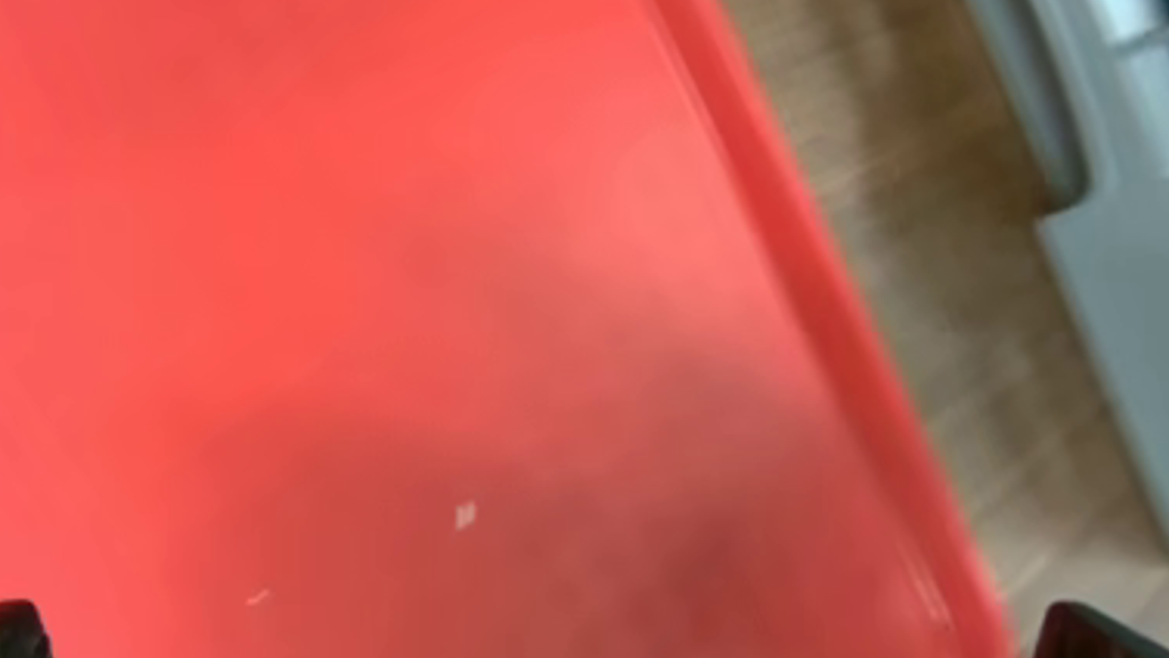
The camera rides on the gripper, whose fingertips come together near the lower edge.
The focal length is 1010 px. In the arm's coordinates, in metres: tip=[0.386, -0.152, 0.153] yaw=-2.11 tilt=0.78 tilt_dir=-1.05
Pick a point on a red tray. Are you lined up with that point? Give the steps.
Red tray: pixel (200, 277)
Spot straight below the gripper: (247, 565)
Gap right in the picture ≈ -0.016 m
Gap up in the picture ≈ 0.068 m
Picture right, in the arm's axes = (cos(yaw), sin(yaw)) = (cos(-2.11), sin(-2.11)) = (-0.513, -0.858)
Picture up, in the arm's axes = (-sin(yaw), cos(yaw)) = (0.858, -0.513)
Move = gap right × picture right + gap up × picture up = -0.016 × (-0.513, -0.858) + 0.068 × (0.858, -0.513) = (0.067, -0.021) m
New position = tip + move = (0.386, -0.152) + (0.067, -0.021) = (0.453, -0.173) m
Distance to move = √(0.067² + (-0.021)²) = 0.070 m
Lined up (within 0.02 m)? 0.070 ≥ 0.02, so no
